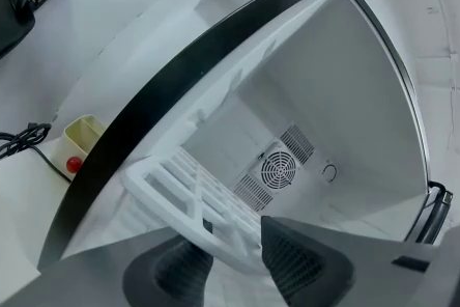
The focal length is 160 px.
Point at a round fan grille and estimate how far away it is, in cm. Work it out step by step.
Pixel: (276, 168)
Endpoints: (272, 188), (284, 152)
Apparent size = √((284 − 272)² + (188 − 152)²) = 38 px
Real size ≈ 8.1 cm
Distance from the camera = focal length × real size ÷ apparent size = 160 × 8.1 ÷ 38 = 34.1 cm
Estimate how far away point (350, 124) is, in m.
0.228
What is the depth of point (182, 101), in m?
0.080
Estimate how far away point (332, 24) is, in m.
0.128
